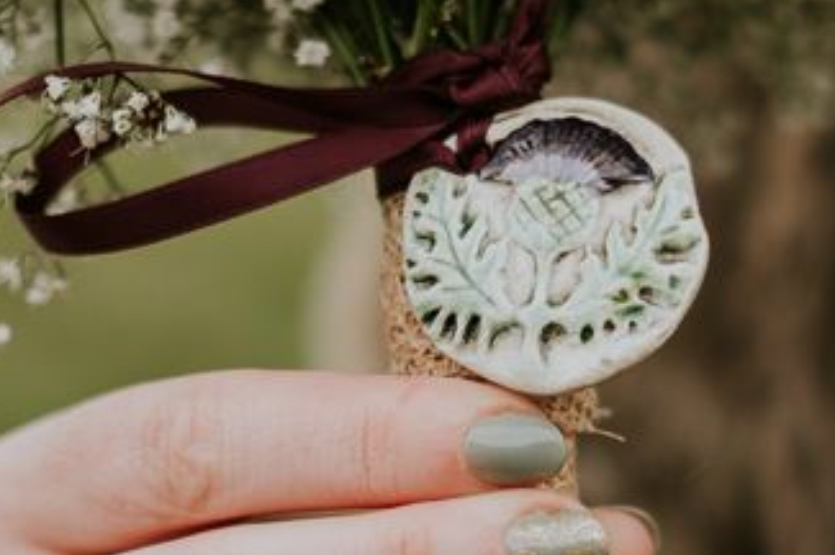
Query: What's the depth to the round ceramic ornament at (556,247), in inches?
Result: approximately 12.8 inches
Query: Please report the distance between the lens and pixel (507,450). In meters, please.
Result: approximately 0.328 meters
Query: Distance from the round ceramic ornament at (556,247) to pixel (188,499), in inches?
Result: approximately 2.4 inches
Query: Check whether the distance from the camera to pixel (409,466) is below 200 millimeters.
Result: nope
